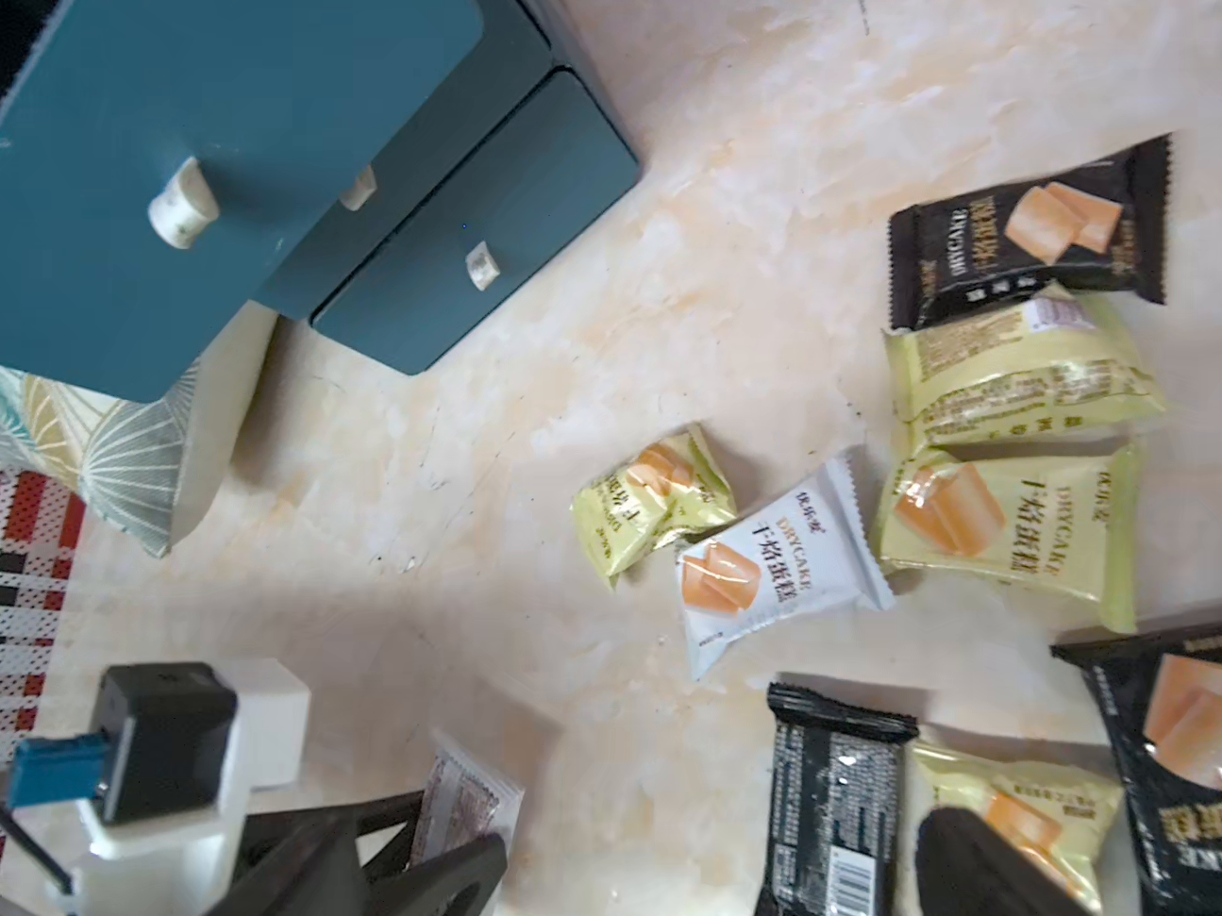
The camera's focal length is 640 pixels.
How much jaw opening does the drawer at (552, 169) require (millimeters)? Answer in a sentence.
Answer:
In reality, the drawer at (552, 169) is 67 mm wide.
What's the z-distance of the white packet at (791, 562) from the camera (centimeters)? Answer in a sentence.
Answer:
The distance from the camera to the white packet at (791, 562) is 23.9 cm.
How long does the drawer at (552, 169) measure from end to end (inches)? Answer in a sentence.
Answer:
The actual length of the drawer at (552, 169) is close to 7.1 in.
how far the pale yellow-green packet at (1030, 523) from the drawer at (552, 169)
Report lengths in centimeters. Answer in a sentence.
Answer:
The distance of the pale yellow-green packet at (1030, 523) from the drawer at (552, 169) is about 26.0 cm.
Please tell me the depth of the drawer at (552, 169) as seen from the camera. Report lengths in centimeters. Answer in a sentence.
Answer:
The camera is separated from the drawer at (552, 169) by 31.8 cm.
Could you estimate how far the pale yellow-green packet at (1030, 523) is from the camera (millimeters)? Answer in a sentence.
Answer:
In this image, the depth of the pale yellow-green packet at (1030, 523) is roughly 203 mm.
